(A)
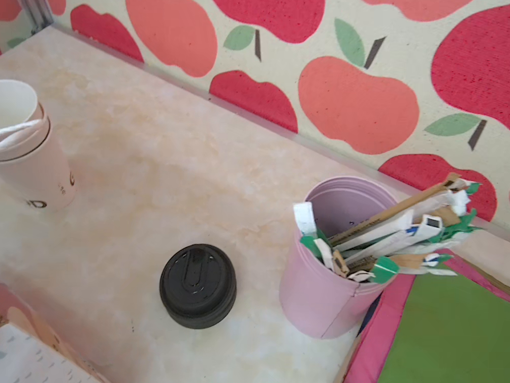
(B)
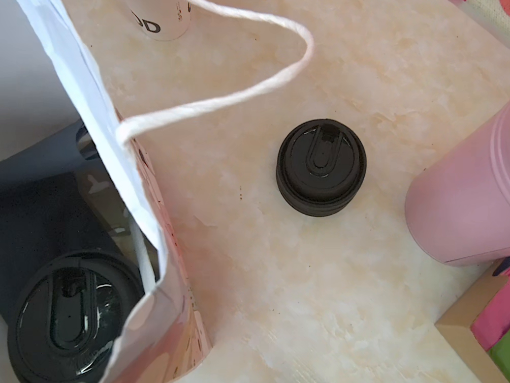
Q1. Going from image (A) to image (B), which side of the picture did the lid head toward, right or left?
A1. Right

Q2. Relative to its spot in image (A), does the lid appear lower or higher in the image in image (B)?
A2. Higher

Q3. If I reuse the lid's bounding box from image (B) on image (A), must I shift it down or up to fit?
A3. Down

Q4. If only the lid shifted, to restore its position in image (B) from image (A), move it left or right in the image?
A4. Right

